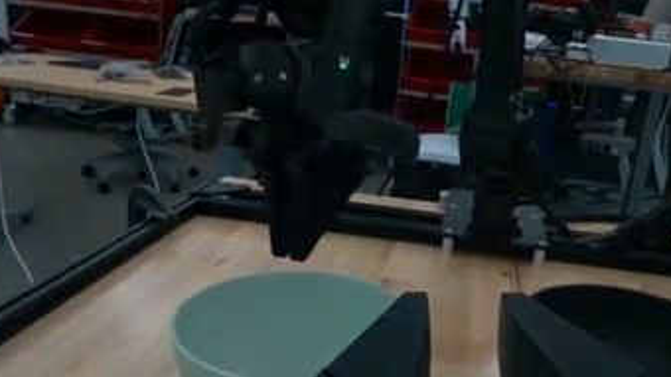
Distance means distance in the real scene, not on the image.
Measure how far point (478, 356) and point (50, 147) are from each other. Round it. about 524 cm
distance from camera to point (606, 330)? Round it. about 47 cm
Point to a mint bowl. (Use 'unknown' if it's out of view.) (277, 330)
